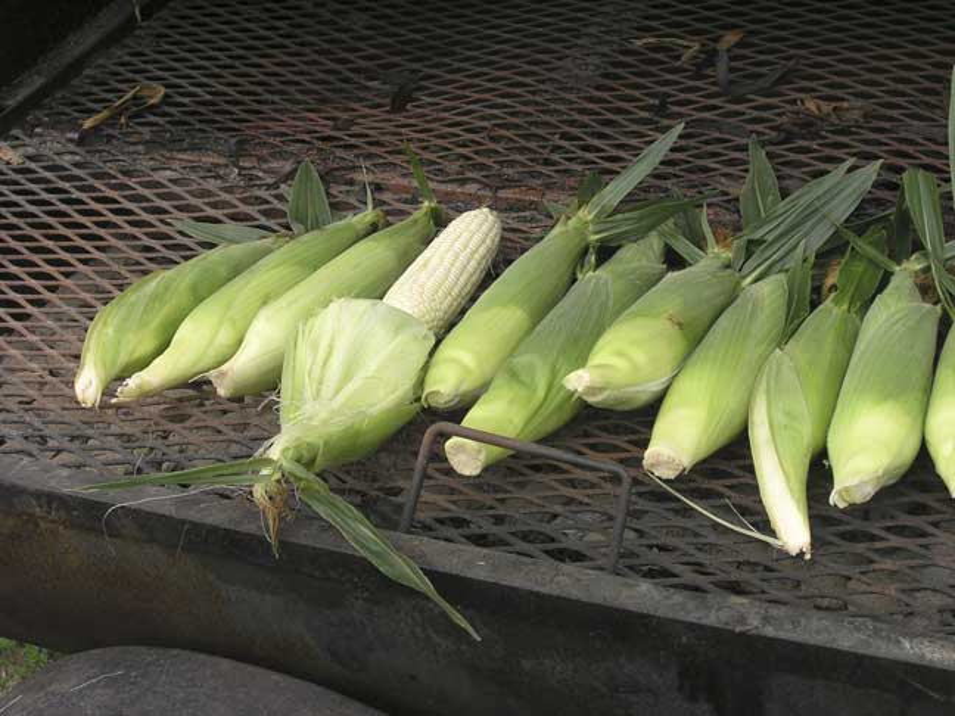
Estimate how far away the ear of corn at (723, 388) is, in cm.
193.6
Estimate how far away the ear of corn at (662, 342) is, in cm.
199.0
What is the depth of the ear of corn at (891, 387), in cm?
187.0
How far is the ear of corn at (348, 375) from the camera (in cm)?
195.1
